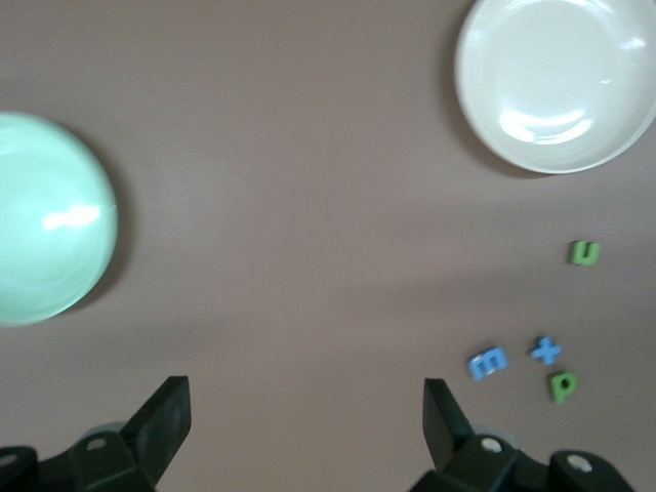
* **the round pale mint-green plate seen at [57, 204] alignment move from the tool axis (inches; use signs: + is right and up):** -10.4, +3.5
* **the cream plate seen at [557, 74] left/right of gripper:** right
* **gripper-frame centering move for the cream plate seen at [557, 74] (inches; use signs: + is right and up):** +9.3, +8.5
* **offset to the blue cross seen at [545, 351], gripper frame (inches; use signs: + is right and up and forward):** +9.4, -2.6, +9.9
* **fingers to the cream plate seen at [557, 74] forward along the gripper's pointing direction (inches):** 9.8
